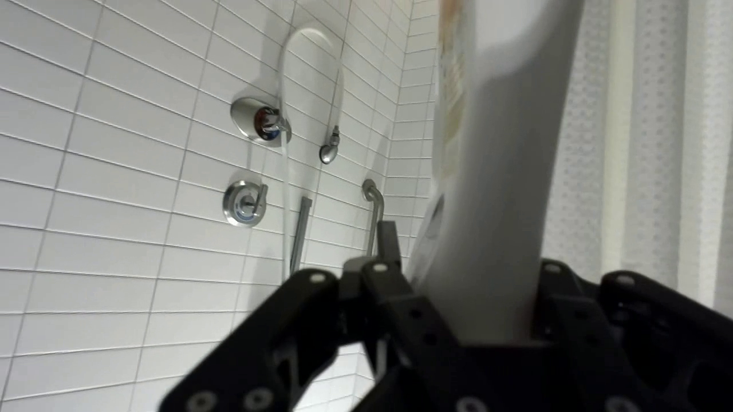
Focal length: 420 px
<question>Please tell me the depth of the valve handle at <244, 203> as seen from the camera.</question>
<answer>43.1 in.</answer>
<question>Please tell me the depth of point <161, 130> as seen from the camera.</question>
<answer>36.7 in.</answer>
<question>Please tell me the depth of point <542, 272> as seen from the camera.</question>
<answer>4.9 in.</answer>
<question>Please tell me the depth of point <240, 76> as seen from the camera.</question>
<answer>43.2 in.</answer>
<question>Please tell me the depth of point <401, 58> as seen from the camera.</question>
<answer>69.7 in.</answer>
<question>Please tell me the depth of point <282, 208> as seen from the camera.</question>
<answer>48.2 in.</answer>
